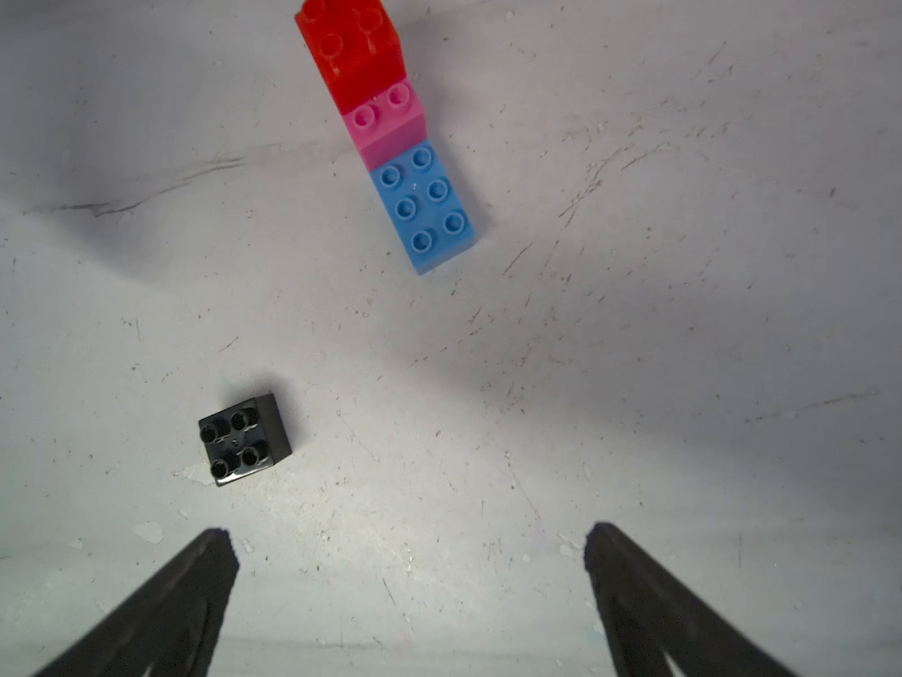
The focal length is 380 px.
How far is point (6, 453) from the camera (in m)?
0.221
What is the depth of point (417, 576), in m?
0.188
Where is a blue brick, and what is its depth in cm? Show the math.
Position in the image: (424, 207)
Opposite edges: (398, 155), (448, 258)
Size in the image = sqrt((448 - 398)**2 + (258 - 155)**2) = 114 px
Physical size ~ 5.1 cm
Depth = focal length * physical size / size in the image = 380 * 5.1 / 114 = 17.0 cm
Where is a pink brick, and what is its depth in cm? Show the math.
Position in the image: (386, 123)
Opposite edges: (355, 143), (422, 104)
Size in the image = sqrt((422 - 355)**2 + (143 - 104)**2) = 78 px
Physical size ~ 3.2 cm
Depth = focal length * physical size / size in the image = 380 * 3.2 / 78 = 15.6 cm
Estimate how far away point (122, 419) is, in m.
0.213
